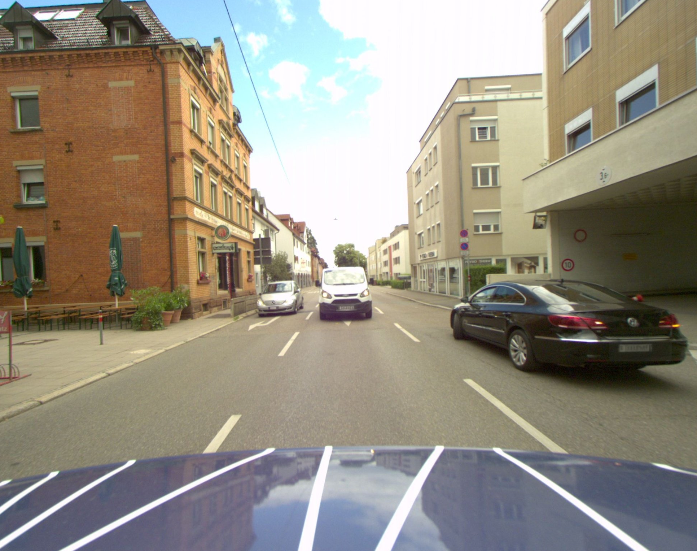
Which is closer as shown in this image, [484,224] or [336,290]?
[336,290]

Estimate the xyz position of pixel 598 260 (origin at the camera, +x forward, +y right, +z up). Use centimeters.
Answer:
(1535, 1103, 63)

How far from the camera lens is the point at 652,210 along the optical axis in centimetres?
1545

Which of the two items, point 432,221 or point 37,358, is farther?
point 432,221

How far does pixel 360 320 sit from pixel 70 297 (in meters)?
12.4

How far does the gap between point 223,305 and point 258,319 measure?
145 inches

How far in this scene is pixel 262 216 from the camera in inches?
1426

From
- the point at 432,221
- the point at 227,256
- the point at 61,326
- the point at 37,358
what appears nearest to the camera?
the point at 37,358

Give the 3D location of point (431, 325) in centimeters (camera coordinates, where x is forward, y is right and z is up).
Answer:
(1107, 269, -169)

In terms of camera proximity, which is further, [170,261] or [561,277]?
[561,277]

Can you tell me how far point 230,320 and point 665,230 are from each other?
765 inches

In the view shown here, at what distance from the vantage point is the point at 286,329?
11067 millimetres

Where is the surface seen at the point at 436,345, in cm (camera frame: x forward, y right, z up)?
(794, 206, -168)

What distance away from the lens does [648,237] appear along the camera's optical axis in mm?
15442

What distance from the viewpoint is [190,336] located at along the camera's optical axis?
34.0 feet

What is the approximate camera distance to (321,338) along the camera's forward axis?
30.2ft

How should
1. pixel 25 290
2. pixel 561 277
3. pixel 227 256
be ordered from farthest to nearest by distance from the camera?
pixel 227 256, pixel 561 277, pixel 25 290

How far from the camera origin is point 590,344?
4.39 meters

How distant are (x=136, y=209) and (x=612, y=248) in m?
21.0

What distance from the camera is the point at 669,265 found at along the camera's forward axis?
15450mm

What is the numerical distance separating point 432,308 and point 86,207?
16.6 m

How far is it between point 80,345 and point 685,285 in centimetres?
2363

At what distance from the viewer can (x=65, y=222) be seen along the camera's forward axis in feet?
43.7
